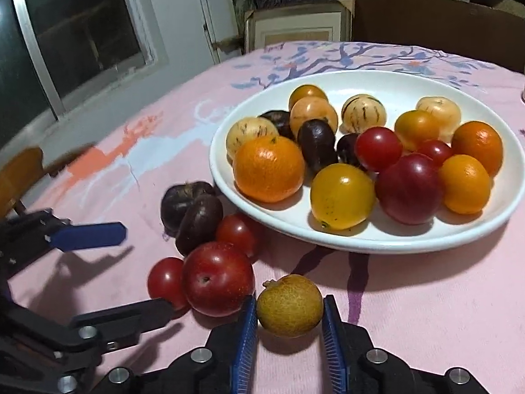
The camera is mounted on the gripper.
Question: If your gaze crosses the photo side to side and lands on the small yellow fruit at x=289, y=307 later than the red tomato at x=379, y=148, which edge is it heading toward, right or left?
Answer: left

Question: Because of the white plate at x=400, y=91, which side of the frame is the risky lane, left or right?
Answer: right

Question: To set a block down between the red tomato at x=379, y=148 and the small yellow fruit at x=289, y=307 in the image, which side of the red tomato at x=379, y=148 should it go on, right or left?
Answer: left

